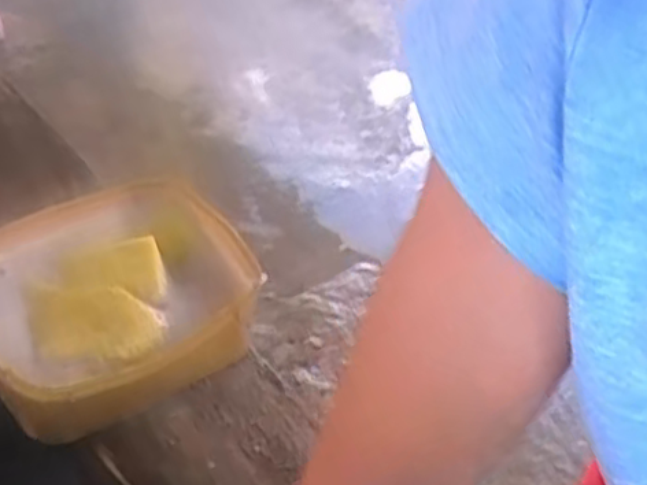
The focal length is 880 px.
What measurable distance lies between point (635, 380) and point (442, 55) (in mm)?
112

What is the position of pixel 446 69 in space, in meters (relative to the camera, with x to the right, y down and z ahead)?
(0.037, -0.052, 0.267)

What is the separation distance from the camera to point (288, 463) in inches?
23.20

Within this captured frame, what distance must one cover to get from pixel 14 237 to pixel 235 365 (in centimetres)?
18.9

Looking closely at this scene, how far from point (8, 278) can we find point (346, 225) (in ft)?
4.496

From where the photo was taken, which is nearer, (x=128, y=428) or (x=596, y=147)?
(x=596, y=147)

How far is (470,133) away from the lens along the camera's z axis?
0.852ft

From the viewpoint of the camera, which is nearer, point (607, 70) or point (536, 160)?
point (607, 70)

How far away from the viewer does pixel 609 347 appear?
25.7 cm

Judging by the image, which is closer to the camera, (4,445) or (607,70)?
(607,70)

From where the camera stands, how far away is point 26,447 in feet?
2.094

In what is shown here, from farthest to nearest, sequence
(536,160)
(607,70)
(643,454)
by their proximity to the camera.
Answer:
(643,454), (536,160), (607,70)

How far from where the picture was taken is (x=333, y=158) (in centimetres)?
219.5

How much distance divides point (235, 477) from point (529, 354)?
0.340 metres

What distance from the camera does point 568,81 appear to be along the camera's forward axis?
0.722 feet

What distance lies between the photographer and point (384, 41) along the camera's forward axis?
2692 mm

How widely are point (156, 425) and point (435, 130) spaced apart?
0.405m

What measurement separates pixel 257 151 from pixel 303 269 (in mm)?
507

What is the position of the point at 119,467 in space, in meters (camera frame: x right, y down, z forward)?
(-0.135, 0.149, 0.578)

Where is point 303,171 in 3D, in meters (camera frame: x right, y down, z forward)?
(-0.049, -0.172, 2.146)

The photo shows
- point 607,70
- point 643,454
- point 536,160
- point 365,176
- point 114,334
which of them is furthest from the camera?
point 365,176

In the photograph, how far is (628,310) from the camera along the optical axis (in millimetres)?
248

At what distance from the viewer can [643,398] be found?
0.262 m
